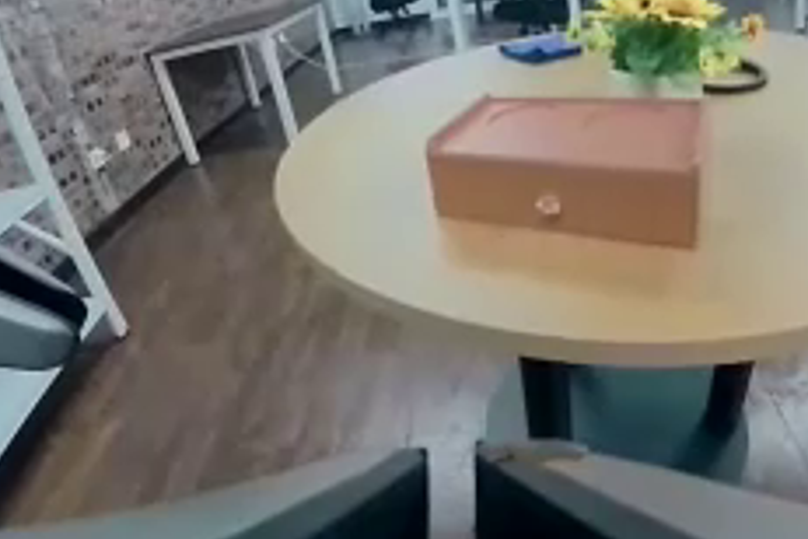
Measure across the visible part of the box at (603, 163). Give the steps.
Actual size ~ 23.9 cm
Endpoints: (428, 144), (702, 175)
Size in pixels = sqrt((702 - 428)**2 + (175 - 144)**2) = 276 px
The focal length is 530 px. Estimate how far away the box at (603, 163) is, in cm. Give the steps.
Depth = focal length * actual size / size in pixels = 530 * 23.9 / 276 = 45.9 cm
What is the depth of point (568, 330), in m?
0.35
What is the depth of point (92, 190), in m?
2.13
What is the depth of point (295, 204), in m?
0.59
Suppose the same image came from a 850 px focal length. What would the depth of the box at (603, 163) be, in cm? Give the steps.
Depth = focal length * actual size / size in pixels = 850 * 23.9 / 276 = 73.6 cm
